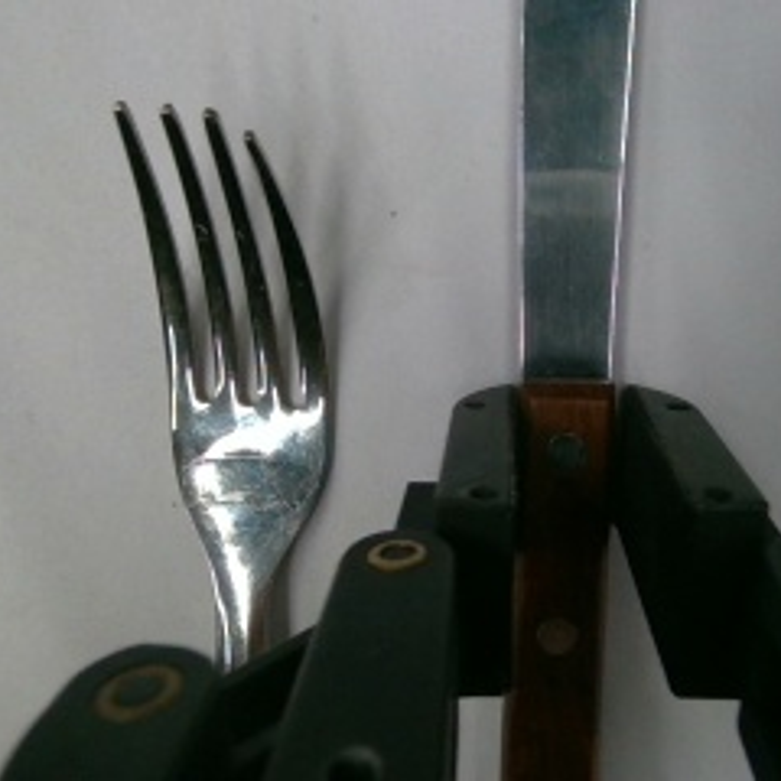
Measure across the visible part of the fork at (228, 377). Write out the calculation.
Real size: about 2.4 cm
Opposite edges: (171, 387), (322, 362)
Apparent size = sqrt((322 - 171)^2 + (387 - 362)^2) = 153 px
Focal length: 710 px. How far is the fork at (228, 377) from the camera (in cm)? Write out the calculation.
Distance from the camera = focal length * real size / apparent size = 710 * 2.4 / 153 = 11.1 cm
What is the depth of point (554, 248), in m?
0.086
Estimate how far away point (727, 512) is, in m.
0.068
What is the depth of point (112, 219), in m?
0.101
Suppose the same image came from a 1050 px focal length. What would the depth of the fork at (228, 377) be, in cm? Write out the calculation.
Distance from the camera = focal length * real size / apparent size = 1050 * 2.4 / 153 = 16.5 cm
